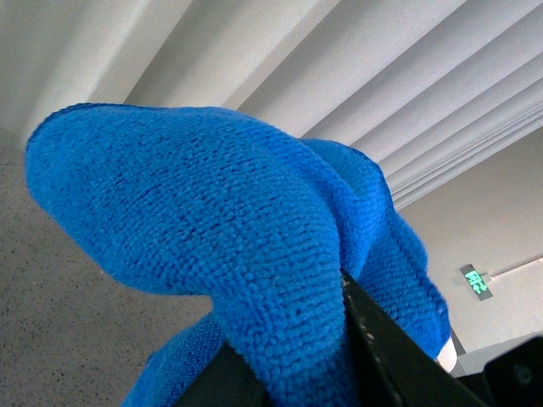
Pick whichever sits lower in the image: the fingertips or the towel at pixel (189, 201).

The fingertips.

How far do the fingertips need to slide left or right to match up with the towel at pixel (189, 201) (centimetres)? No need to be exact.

Left 3 cm.

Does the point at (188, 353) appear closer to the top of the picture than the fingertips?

No.

